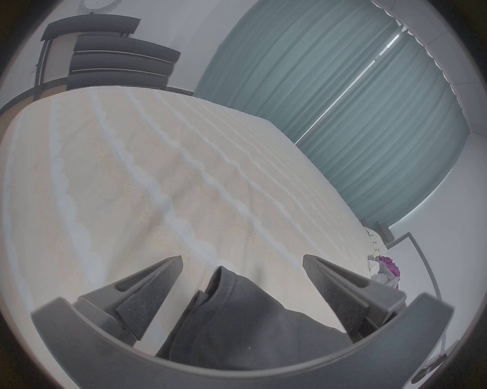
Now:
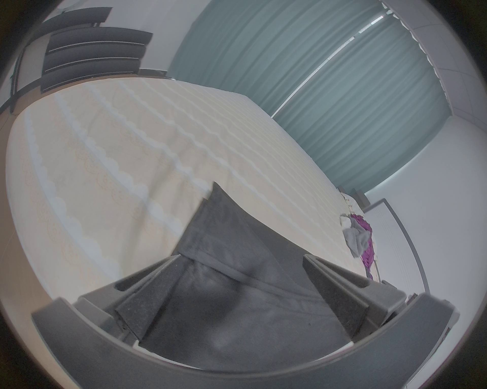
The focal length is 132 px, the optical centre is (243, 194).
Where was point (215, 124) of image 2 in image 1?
[235, 150]
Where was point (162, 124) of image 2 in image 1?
[162, 147]
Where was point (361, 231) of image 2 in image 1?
[390, 277]
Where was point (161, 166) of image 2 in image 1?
[141, 218]
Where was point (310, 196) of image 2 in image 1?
[341, 242]
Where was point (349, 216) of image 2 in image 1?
[377, 258]
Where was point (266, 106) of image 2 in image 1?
[289, 133]
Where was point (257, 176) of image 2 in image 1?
[286, 226]
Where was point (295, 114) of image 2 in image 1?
[319, 141]
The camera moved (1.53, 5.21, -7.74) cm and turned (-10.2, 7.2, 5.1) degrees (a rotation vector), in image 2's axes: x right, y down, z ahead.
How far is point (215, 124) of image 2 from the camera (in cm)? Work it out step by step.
Same point in image 1: (235, 150)
Lens distortion: too large to triangulate
Depth by eye ≈ 33.1 cm
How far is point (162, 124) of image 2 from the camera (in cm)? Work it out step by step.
Same point in image 1: (162, 147)
Lens distortion: too large to triangulate
Depth by eye ≈ 21.0 cm
